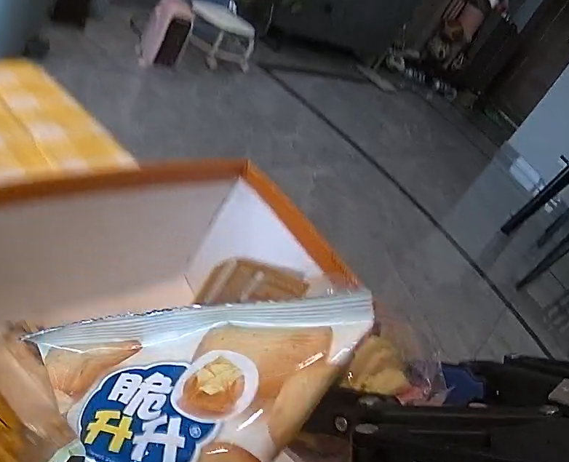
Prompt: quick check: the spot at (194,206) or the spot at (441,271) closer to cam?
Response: the spot at (194,206)

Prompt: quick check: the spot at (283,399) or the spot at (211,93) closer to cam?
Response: the spot at (283,399)

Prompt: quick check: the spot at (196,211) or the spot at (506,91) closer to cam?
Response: the spot at (196,211)

